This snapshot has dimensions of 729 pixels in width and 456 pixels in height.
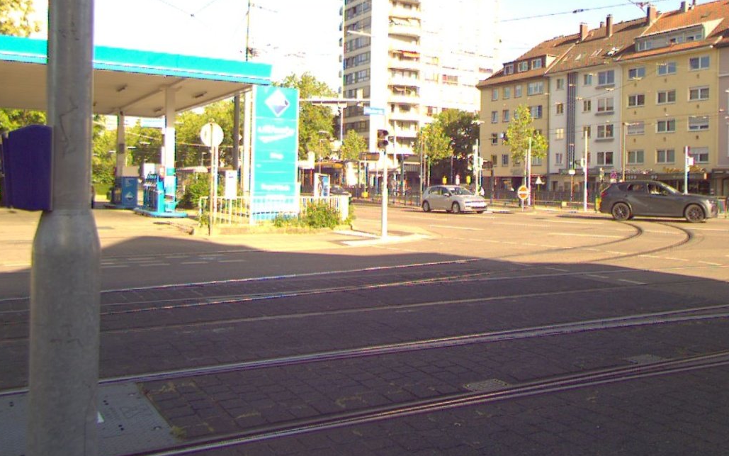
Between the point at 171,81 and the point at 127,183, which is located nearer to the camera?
the point at 171,81

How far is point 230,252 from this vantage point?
13.6 m

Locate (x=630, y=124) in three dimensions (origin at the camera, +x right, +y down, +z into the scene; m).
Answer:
(27.24, -10.24, 70.74)

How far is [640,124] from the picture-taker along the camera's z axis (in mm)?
69647

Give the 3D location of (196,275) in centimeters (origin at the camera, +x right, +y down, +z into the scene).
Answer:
(-235, 63, 986)

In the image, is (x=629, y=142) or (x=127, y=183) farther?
(x=629, y=142)

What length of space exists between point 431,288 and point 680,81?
214 feet

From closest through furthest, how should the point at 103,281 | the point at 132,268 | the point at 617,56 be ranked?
the point at 103,281, the point at 132,268, the point at 617,56

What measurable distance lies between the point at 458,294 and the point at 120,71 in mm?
18699

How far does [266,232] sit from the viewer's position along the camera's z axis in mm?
17860

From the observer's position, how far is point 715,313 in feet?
24.4

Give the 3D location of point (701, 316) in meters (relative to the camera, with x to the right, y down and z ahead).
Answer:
(3.51, 0.88, 7.33)

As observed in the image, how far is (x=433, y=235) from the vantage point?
1850 cm

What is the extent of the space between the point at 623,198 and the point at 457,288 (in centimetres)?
2329

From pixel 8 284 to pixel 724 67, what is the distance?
6578cm

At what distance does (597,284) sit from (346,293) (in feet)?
11.5

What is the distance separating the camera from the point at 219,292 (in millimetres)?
8494

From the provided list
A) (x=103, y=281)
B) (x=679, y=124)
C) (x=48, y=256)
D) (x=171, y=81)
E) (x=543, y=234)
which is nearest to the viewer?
(x=103, y=281)

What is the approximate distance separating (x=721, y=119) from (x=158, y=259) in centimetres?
6207

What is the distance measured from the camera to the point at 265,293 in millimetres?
8198

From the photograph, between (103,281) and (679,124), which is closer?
(103,281)

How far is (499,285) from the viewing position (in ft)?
29.7

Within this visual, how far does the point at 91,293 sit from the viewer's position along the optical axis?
814 cm
